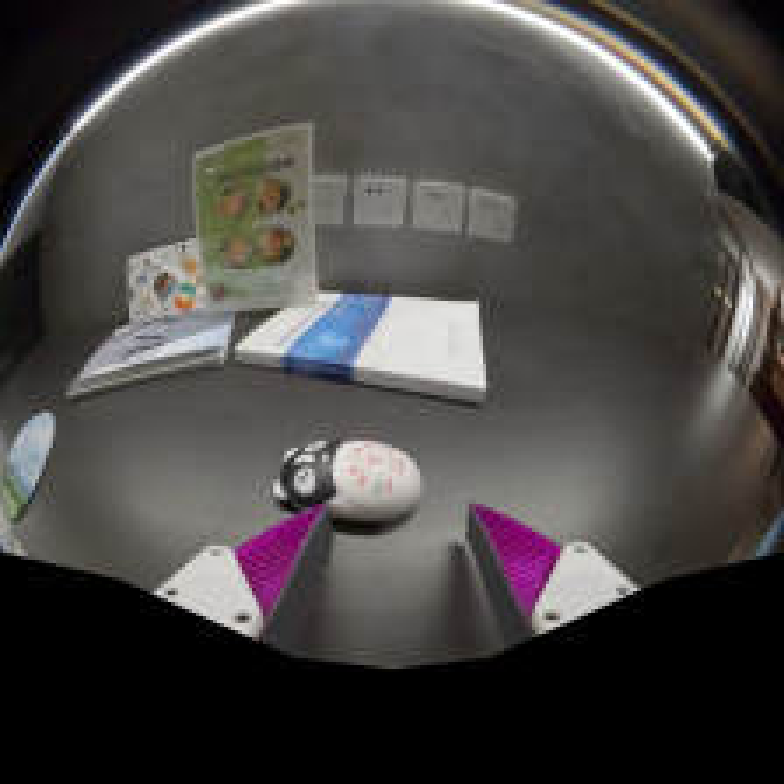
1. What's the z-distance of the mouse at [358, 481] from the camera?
17cm.
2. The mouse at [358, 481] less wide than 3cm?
No.
